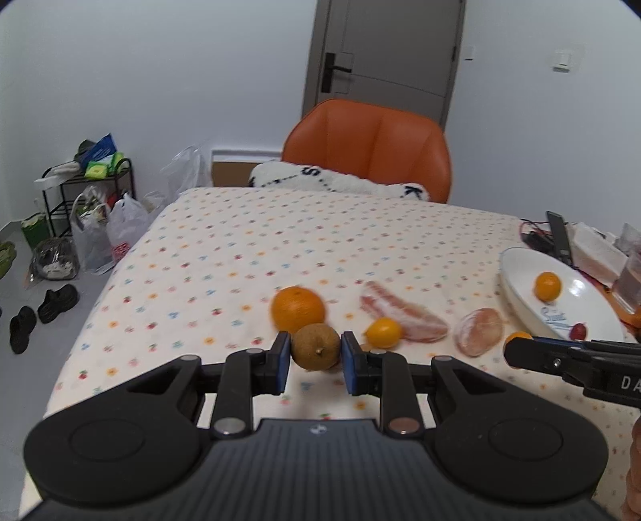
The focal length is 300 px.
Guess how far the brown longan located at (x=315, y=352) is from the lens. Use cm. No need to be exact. About 14 cm
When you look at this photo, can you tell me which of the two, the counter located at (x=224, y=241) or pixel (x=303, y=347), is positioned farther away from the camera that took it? The counter located at (x=224, y=241)
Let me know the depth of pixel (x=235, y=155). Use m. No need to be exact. About 1.55 m
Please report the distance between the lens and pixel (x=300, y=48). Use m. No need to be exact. About 1.27 m
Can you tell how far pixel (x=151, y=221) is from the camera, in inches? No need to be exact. About 51 in
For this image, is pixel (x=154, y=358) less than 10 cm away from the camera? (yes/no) No
